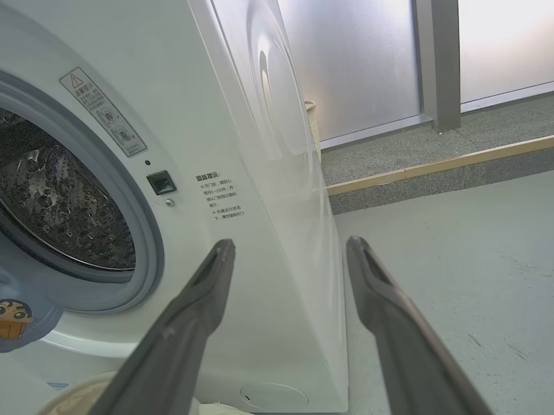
I want to know how far the raised kerb at column 488, row 155 is from the camera. [centimeters] Leave out the unit. 82.5
what is distance between the machine at column 246, row 144 and the surface at column 506, row 212
[centimeters] Leave out the unit. 83.7
Compute the depth of the machine at column 246, row 144 in camera coordinates. [centimeters] Leave out the unit. 23.1
What depth would a depth sensor at the camera report for the surface at column 154, row 147 (centimeters)? Leave out the unit. 25.6
Next, the distance between the raised kerb at column 488, row 155 and the surface at column 323, row 242. [centimeters] Leave out the unit. 67.6
What's the depth of the surface at column 546, row 397 in this frame (centimeters)? Leave out the unit. 39.2
